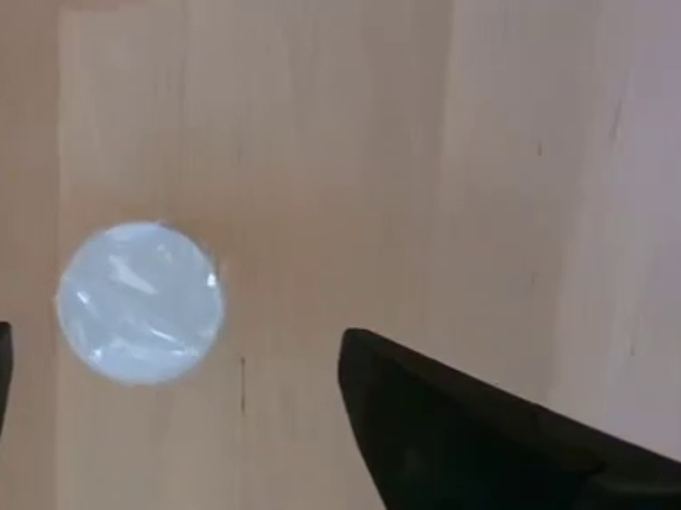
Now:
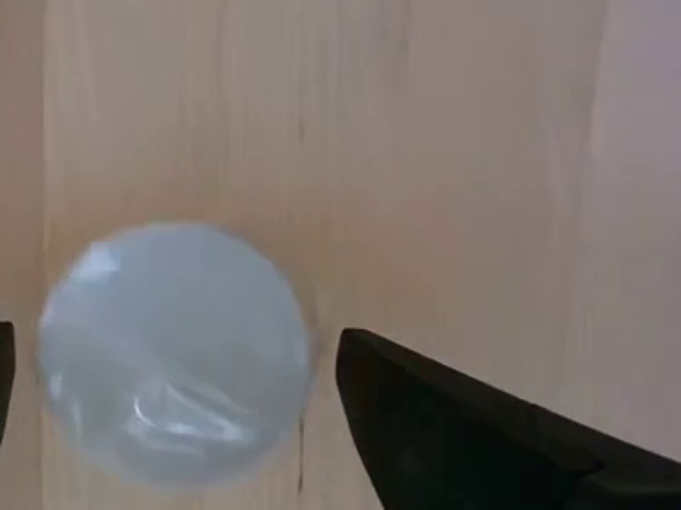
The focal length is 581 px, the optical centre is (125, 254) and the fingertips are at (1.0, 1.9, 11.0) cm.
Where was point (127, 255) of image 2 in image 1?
[114, 245]
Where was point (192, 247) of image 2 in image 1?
[156, 240]
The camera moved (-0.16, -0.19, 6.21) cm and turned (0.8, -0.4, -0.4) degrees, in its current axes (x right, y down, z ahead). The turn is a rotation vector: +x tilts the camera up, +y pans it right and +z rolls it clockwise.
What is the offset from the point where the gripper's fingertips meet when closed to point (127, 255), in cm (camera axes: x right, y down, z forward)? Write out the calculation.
Same point in image 1: (114, 245)
Lens distortion: small
Corrected for the turn = (114, 245) rotated by (-0.8, 0.4, 0.4) degrees = (118, 253)
Parallax in x = 118 - 127 = -9 px, too small to triangulate
Estimated depth ~ 9.1 cm
Right of the camera = (x - centre x) * depth / focal length = (127 - 125) * 9.1 / 581 = 0.0 cm
Down from the camera = (y - centre y) * depth / focal length = (255 - 254) * 9.1 / 581 = 0.0 cm
From the fingertips = (right, down, depth) - fingertips = (0.0, 0.0, 9.1) - (1.0, 1.9, 11.0) = (-1.0, -1.9, -1.9) cm
Between the fingers? no
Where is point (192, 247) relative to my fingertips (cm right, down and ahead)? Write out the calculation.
Same point in image 1: (156, 240)
Lens distortion: small
Corrected for the turn = (156, 240) rotated by (-0.8, 0.4, 0.4) degrees = (160, 248)
Parallax in x = 160 - 192 = -32 px
Pixels from centre = 160 - 125 = 35 px
Depth = (focal length * move right - pixels from centre * move ahead) / parallax = (581 * (-0.16) - 35 * 6.21) / (-32) = (-92.96 - 217.35) / (-32) = -310.31 / (-32) = 9.7 cm
Right of the camera = (x - centre x) * depth / focal length = (192 - 125) * 9.7 / 581 = 1.1 cm
Down from the camera = (y - centre y) * depth / focal length = (247 - 254) * 9.7 / 581 = -0.1 cm
From the fingertips = (right, down, depth) - fingertips = (1.1, -0.1, 9.7) - (1.0, 1.9, 11.0) = (0.1, -2.0, -1.3) cm
Between the fingers? no
